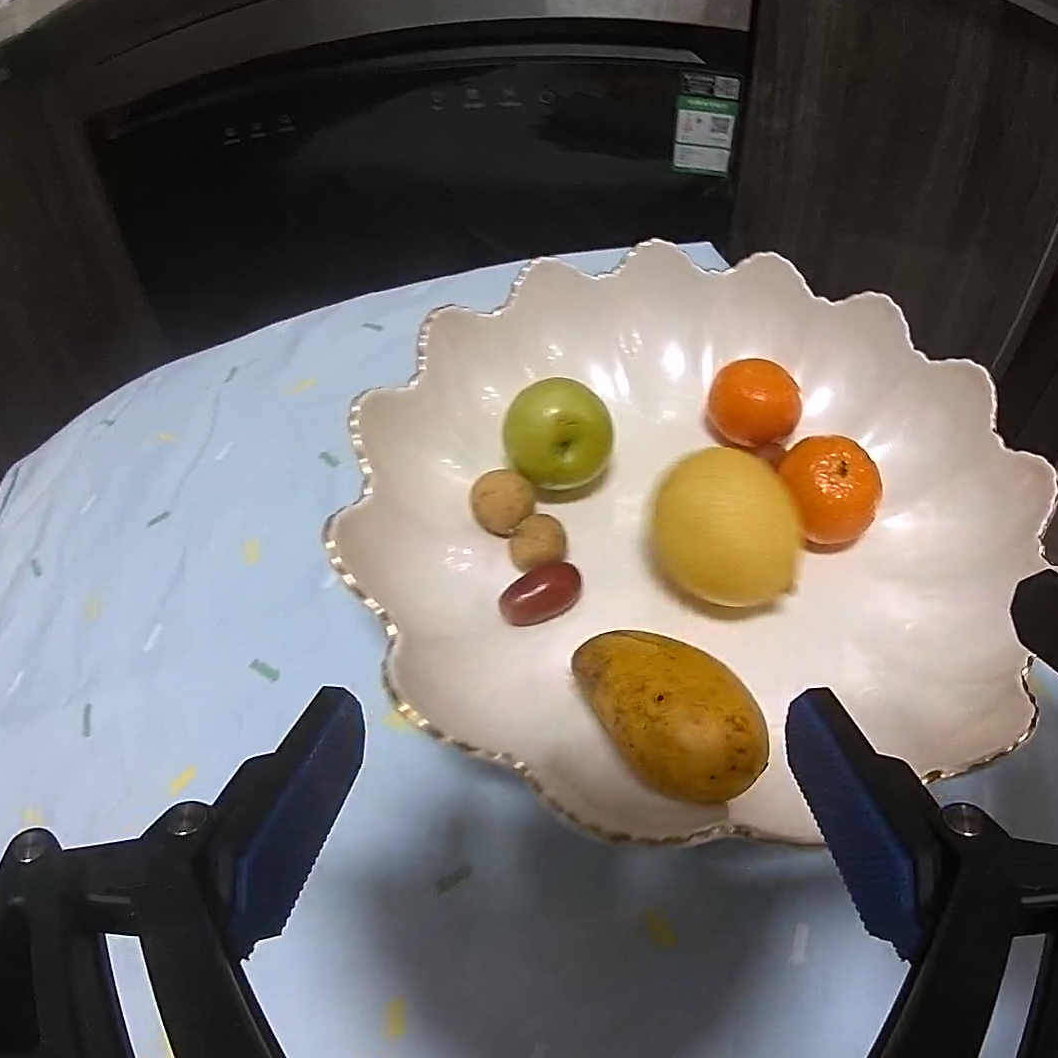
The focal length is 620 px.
closest between the white scalloped bowl and the blue cloth: white scalloped bowl
the yellow lemon aperture needed (metres): 0.057
the green apple or the yellow lemon in front: yellow lemon
larger camera distance the red date or the mango: red date
